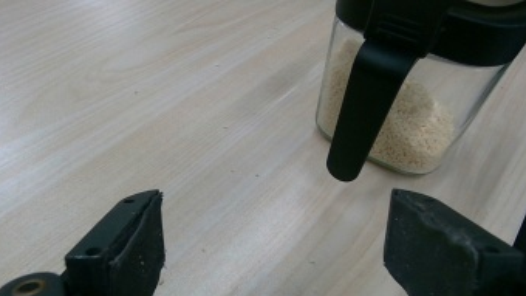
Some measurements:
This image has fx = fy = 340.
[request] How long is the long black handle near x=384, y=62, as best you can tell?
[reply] 56 millimeters
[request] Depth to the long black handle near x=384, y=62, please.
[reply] 116 millimeters
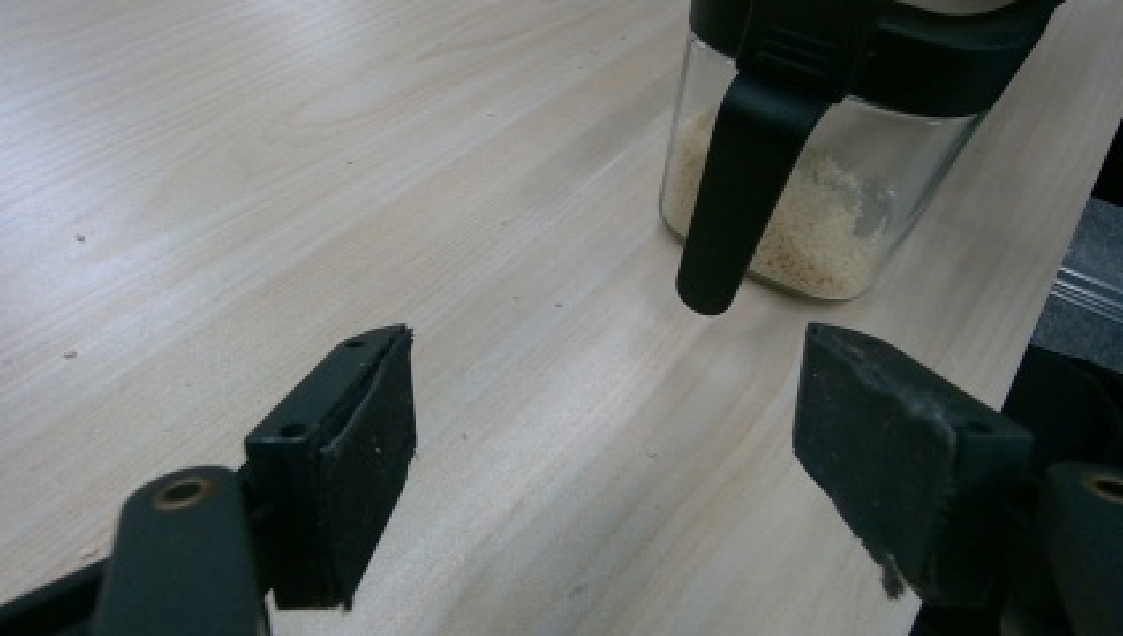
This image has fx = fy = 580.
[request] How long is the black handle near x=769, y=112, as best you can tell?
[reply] 55 millimeters
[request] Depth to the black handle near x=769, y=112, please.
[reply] 115 millimeters
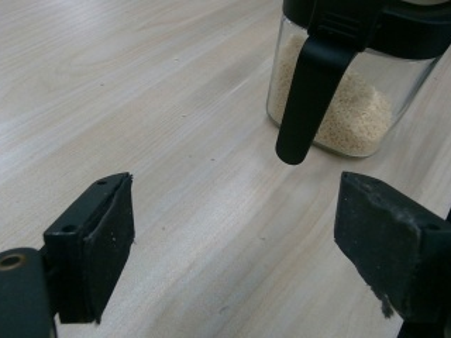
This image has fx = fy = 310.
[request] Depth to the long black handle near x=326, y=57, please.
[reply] 116 millimeters
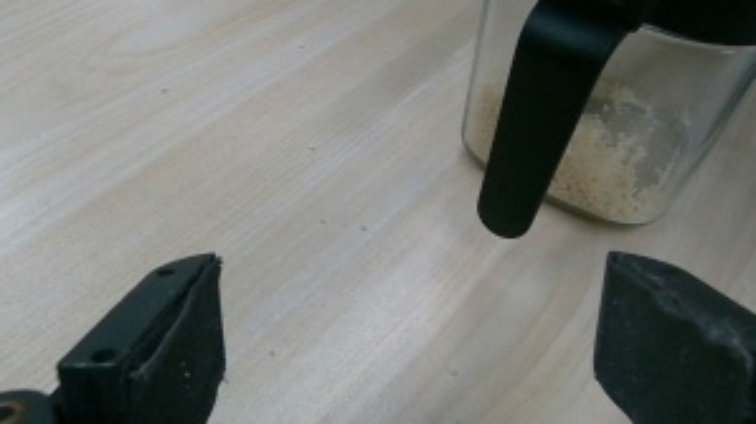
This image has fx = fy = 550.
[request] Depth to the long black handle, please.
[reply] 114 millimeters
